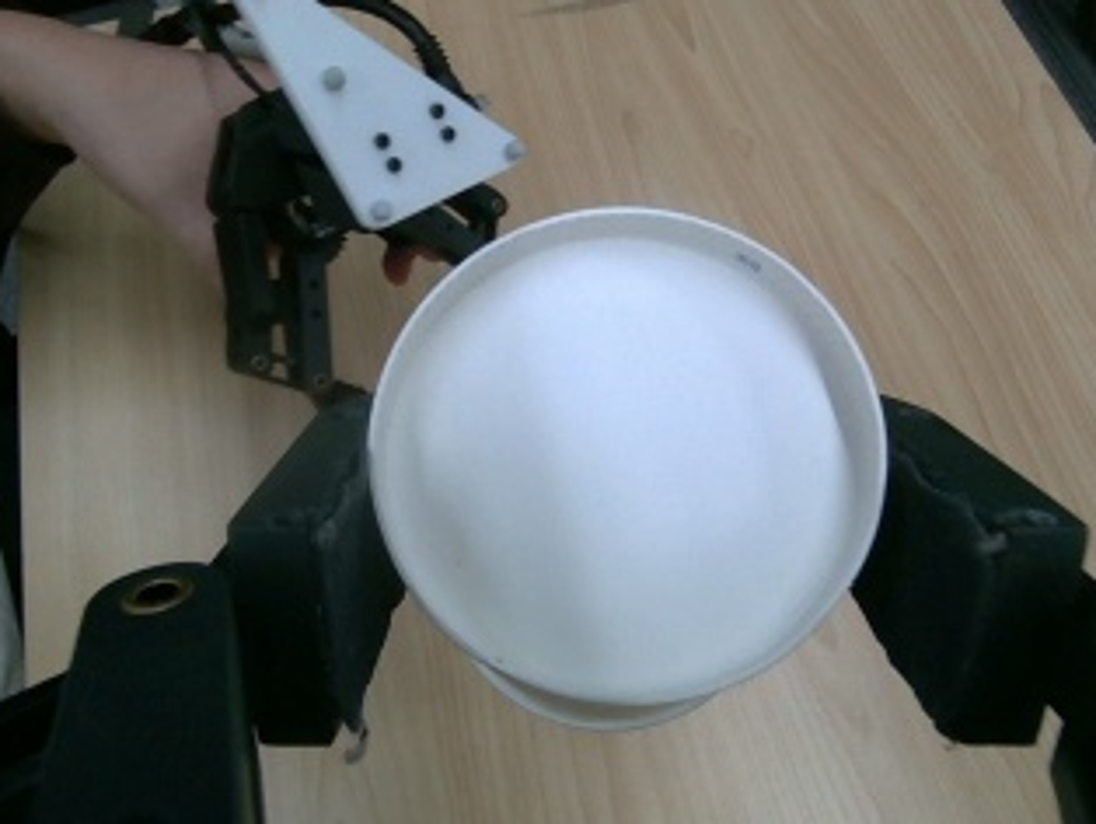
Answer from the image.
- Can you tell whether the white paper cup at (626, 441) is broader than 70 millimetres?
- no
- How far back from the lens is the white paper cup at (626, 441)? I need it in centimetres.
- 7.9 centimetres
